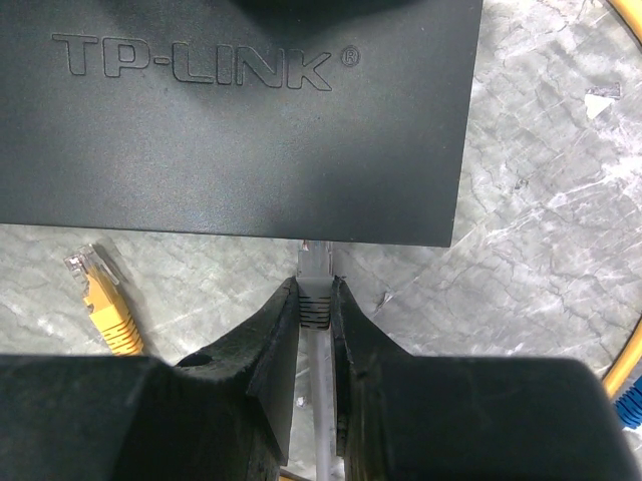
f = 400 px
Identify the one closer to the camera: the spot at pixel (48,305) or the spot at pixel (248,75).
the spot at pixel (248,75)
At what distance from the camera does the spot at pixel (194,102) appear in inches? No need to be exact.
4 in
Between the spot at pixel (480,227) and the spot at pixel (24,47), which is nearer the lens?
the spot at pixel (24,47)
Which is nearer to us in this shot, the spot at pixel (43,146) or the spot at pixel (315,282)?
the spot at pixel (43,146)
